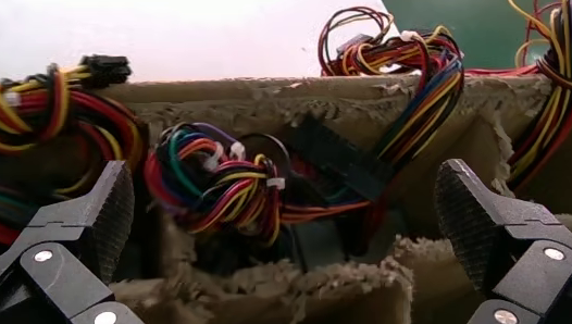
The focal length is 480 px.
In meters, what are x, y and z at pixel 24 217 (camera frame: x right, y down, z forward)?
(-0.097, 0.021, 0.169)

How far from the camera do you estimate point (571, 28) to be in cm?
25.7

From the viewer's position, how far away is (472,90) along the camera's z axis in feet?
0.863

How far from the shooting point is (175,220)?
18.7 cm

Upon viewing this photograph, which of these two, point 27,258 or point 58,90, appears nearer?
point 27,258

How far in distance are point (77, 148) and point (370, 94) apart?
142mm

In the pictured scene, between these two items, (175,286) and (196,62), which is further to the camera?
(196,62)

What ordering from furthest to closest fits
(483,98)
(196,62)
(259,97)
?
(196,62), (483,98), (259,97)

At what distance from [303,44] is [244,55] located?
0.092m

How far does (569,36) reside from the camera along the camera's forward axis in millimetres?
263

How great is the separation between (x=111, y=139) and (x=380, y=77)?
0.442ft

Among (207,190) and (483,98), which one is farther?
(483,98)

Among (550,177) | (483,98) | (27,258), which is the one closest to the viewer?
(27,258)

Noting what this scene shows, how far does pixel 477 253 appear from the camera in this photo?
12.3 centimetres

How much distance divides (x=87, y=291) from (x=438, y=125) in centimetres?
20.7

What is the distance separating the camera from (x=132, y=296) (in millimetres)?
142

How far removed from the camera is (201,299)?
0.177 metres

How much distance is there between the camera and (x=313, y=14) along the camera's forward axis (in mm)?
689

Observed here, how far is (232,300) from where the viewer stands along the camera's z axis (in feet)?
0.607

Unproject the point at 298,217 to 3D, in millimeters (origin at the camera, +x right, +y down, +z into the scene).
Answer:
(5, 26, 221)

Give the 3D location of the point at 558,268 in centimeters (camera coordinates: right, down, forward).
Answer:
(5.4, 2.1, 9.9)

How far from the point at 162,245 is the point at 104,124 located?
0.179 feet

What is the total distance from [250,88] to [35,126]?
9.3 cm
